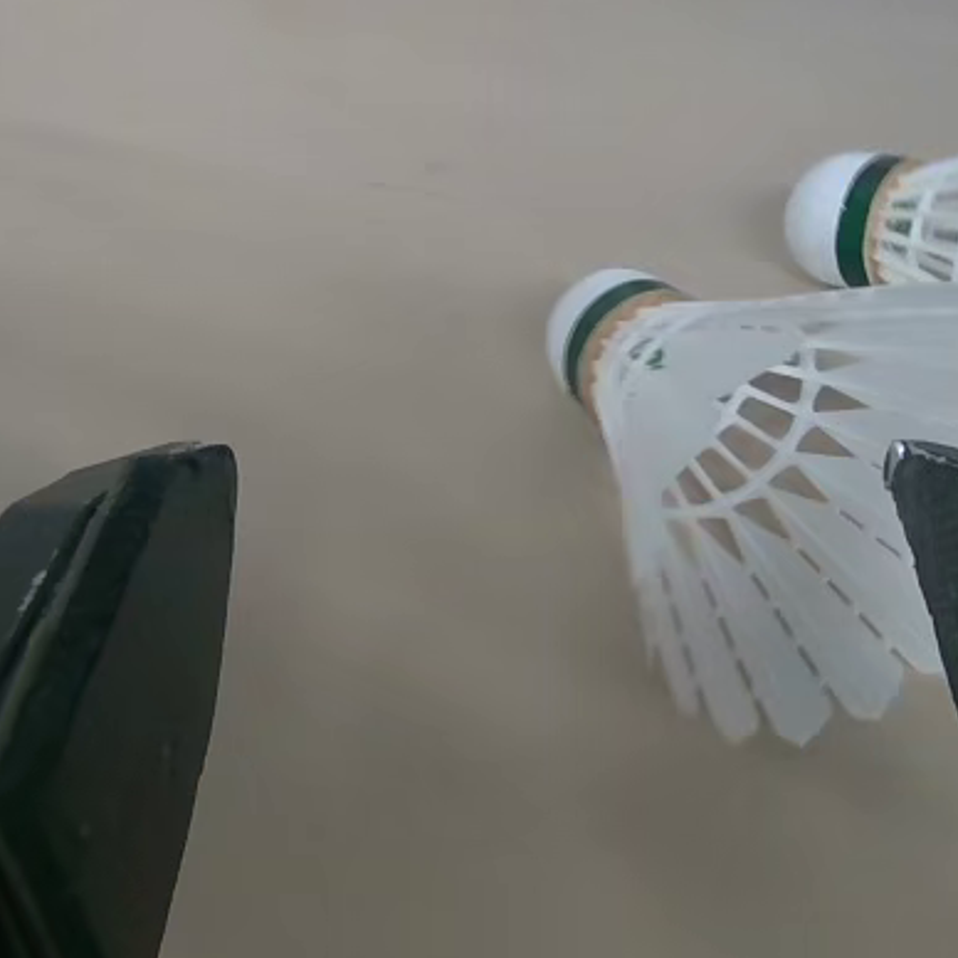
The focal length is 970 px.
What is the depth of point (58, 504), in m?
0.074
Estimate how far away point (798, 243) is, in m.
0.212
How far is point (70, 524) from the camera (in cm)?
7.1
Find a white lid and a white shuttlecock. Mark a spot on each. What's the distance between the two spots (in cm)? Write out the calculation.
White lid: pixel (813, 218), depth ≈ 20.7 cm
White shuttlecock: pixel (751, 534), depth ≈ 15.4 cm
Gap in the image plane ≈ 6.6 cm
Depth gap = 20.7 - 15.4 = 5.3 cm
Total distance = √(gap in the image plane² + depth gap²) = √(6.6² + 5.3²) = 8.5 cm
